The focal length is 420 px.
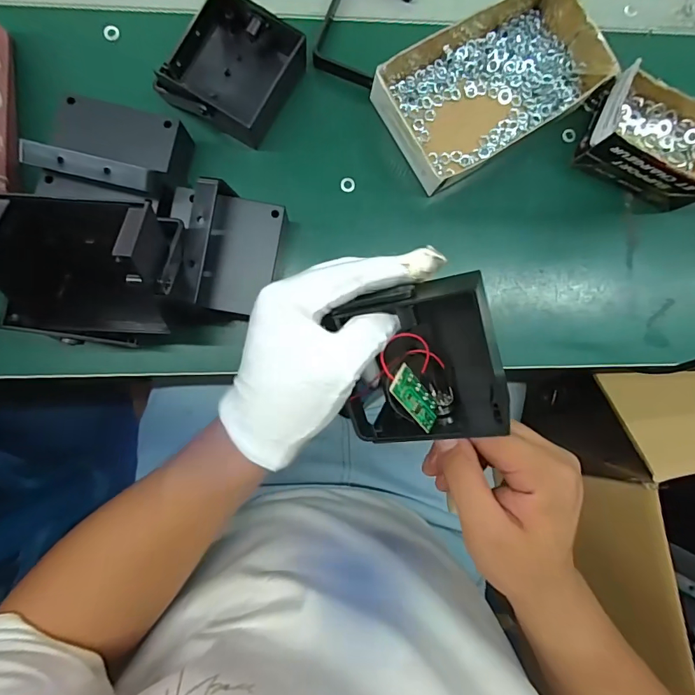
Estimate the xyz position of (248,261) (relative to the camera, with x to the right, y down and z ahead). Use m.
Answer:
(-0.074, -0.066, 0.311)

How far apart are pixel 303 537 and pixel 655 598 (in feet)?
1.06

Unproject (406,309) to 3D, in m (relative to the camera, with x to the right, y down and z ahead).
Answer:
(0.033, -0.022, 0.235)

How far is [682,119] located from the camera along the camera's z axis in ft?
1.14

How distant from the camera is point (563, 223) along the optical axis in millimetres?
358

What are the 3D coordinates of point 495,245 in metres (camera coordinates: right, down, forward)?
(0.126, -0.088, 0.355)

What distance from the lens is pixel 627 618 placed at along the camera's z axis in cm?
41.2

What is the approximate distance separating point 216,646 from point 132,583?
8.4 centimetres

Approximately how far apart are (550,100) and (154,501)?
43.0cm

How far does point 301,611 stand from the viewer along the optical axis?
0.975ft

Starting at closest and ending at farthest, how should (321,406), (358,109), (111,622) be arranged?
(321,406), (111,622), (358,109)

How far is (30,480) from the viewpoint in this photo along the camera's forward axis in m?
0.91

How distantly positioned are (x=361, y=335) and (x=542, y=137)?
267 mm

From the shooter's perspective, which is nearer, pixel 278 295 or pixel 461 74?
pixel 278 295

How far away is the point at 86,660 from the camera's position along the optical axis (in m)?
0.28

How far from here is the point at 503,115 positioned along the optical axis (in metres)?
0.35

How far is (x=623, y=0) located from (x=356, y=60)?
9.95 inches

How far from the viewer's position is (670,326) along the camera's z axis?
36.9 centimetres

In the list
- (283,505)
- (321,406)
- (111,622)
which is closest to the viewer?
(321,406)

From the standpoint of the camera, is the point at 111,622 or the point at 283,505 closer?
the point at 111,622

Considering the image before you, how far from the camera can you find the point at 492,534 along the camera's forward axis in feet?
0.82

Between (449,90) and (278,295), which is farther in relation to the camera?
(449,90)

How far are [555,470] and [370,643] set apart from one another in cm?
15.6
